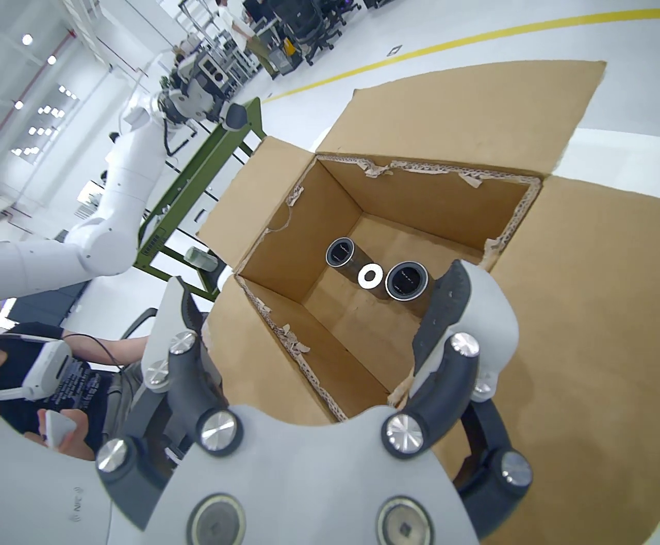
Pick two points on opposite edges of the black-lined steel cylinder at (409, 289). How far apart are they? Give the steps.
True size: about 4.9 cm
Edge pixels: (400, 302), (425, 268)
Size in the image = sqrt((425 - 400)^2 + (302 - 268)^2) = 42 px
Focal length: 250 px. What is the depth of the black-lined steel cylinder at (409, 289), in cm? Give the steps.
Depth = focal length * true size / size in the image = 250 * 4.9 / 42 = 29.2 cm
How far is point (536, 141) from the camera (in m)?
0.169
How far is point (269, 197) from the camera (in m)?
0.393
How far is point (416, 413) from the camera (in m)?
0.061
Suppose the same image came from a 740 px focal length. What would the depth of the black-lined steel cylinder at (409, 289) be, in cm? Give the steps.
Depth = focal length * true size / size in the image = 740 * 4.9 / 42 = 86.3 cm
